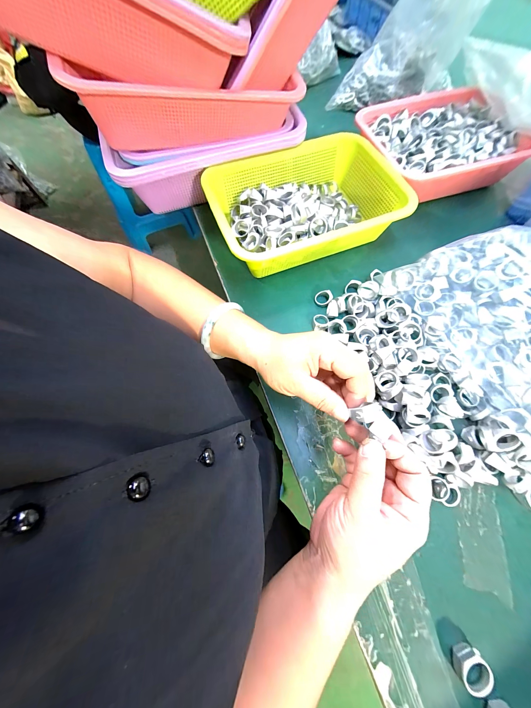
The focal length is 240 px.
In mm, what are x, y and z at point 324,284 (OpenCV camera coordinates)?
(90, -107, 367)

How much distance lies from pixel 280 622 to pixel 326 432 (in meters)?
0.16

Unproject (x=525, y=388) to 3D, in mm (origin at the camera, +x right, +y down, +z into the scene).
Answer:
(284, 37, 263)

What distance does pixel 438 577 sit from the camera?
233 millimetres

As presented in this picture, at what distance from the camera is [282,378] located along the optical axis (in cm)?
21.9

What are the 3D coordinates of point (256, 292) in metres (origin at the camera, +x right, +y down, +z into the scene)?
(-0.014, -0.096, 0.370)

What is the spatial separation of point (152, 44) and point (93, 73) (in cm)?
7.7

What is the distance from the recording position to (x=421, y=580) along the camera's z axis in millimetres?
233

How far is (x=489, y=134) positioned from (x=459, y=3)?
262 millimetres

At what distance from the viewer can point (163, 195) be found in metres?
0.38

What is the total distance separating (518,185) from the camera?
387 mm

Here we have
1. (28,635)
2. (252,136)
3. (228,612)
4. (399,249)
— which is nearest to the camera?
(28,635)

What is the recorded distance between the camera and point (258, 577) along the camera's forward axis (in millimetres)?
173

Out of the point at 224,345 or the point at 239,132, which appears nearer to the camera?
the point at 224,345

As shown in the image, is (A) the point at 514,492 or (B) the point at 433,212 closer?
(A) the point at 514,492

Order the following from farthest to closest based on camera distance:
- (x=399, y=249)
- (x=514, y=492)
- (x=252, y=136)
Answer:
(x=399, y=249) > (x=252, y=136) > (x=514, y=492)

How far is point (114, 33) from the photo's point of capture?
9.21 inches

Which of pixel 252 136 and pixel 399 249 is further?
pixel 399 249

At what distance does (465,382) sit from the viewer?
292 mm

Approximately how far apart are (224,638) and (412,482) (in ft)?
0.50

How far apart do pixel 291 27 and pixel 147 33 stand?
17.2cm

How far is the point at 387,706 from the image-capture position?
205 millimetres

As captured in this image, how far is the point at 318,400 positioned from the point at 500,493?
0.24m
